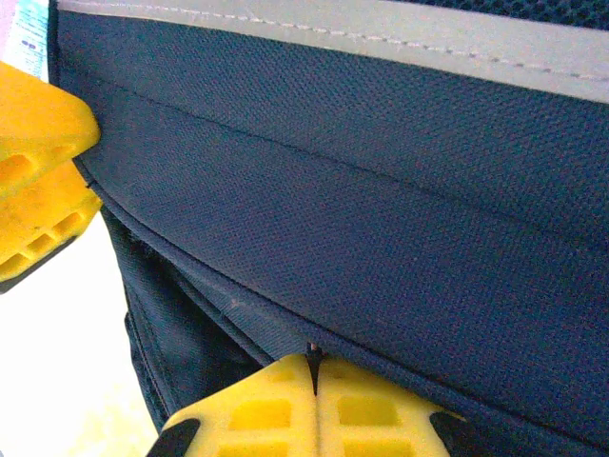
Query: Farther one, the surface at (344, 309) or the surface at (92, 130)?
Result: surface at (92, 130)
